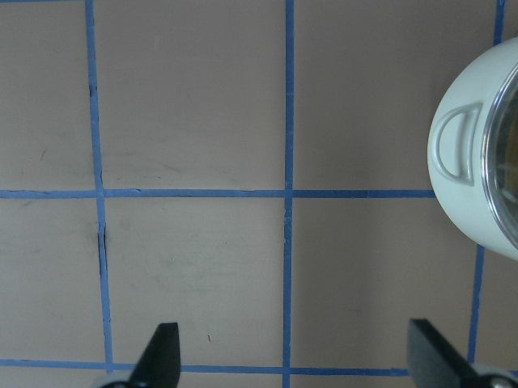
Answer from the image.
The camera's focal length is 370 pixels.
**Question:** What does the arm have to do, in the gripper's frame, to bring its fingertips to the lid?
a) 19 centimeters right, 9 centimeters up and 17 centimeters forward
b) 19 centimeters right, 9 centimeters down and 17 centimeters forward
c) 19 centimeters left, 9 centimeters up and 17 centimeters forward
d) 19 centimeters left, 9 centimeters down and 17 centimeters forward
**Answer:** a

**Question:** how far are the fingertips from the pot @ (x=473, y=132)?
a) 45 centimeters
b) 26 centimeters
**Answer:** b

